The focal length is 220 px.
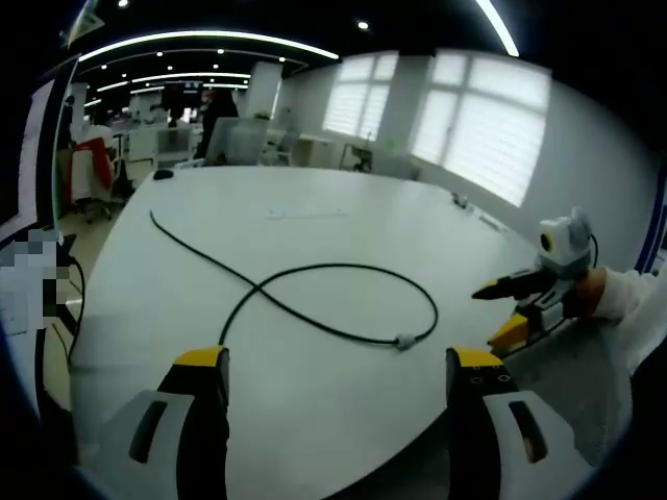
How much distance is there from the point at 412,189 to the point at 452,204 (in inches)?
13.18

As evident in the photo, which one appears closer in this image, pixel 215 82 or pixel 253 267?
pixel 253 267

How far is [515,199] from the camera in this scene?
5.603 feet

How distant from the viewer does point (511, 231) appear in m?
1.395

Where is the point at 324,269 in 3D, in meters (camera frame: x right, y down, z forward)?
(-0.024, 0.036, 0.441)

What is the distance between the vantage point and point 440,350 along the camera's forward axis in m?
0.318

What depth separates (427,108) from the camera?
2.262 metres

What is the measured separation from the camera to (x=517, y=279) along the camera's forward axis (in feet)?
0.715

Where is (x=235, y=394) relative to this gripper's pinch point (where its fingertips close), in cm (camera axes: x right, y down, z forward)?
(-12.0, 10.7, 8.0)

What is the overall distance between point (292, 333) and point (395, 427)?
7.59 inches

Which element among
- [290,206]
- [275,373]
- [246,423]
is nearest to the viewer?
[246,423]

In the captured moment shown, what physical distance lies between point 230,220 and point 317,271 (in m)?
0.276

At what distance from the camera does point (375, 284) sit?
1.431ft

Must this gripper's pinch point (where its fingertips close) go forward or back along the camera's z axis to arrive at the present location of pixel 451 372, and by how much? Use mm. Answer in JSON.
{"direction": "back", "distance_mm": 30}

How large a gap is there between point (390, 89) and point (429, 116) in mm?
872

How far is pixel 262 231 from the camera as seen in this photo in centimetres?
50.5

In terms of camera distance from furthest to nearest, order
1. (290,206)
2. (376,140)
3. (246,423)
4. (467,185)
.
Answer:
(376,140), (467,185), (290,206), (246,423)

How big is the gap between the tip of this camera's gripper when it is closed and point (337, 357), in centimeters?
18.4

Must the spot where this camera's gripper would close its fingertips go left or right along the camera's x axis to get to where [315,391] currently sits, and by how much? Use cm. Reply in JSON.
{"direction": "left", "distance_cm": 2.9}

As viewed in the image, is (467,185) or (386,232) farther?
(467,185)

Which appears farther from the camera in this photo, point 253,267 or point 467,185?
point 467,185

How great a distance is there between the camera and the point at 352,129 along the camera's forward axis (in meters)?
3.427

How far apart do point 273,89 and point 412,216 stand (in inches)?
215.30

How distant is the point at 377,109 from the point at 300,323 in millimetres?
3560

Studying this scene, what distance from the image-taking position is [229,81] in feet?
14.750

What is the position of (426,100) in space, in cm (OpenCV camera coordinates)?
(119.4, -199.5, 223.3)

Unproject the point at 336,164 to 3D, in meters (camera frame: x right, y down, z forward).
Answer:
(-0.005, -1.489, 3.558)
